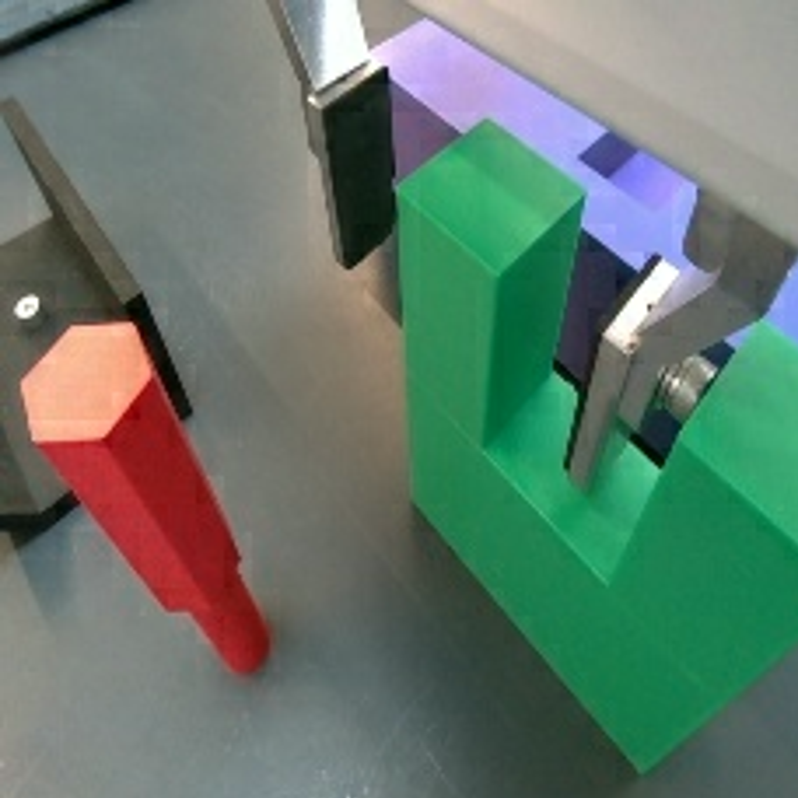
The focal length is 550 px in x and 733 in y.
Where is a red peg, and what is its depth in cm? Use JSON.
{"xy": [96, 404], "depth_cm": 9.2}
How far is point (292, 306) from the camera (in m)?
0.241
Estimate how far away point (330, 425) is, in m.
0.213
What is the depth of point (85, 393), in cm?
9.3
